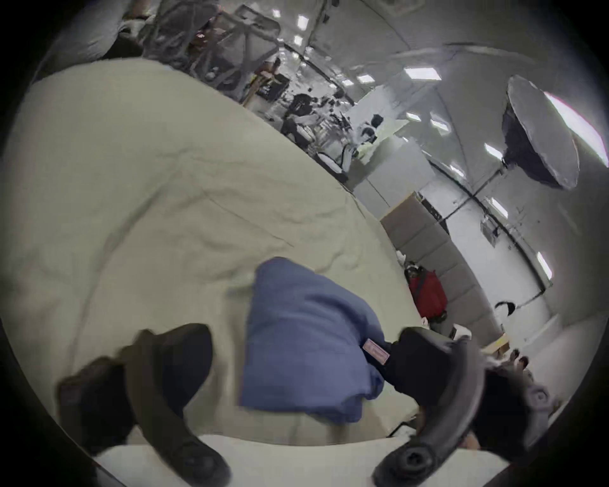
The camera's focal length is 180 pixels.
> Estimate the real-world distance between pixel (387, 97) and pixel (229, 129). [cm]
About 628.4cm apart.
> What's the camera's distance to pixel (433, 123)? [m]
Approximately 4.949m.
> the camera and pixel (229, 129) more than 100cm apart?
no
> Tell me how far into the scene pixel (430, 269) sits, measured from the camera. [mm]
Approximately 884mm.
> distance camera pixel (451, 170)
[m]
Around 5.649m.
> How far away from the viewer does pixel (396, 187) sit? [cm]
Depth: 309.7cm.
